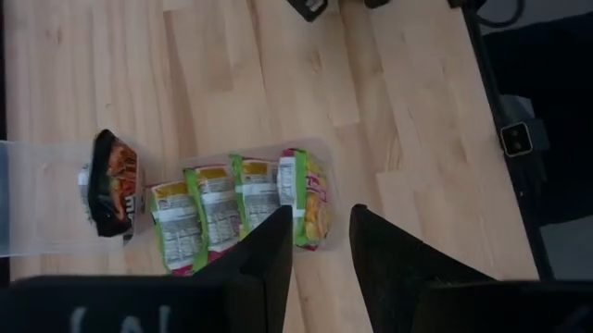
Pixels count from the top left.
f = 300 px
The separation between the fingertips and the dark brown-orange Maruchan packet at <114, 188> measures 12 in.
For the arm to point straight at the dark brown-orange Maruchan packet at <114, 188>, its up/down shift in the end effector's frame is 3 in down.
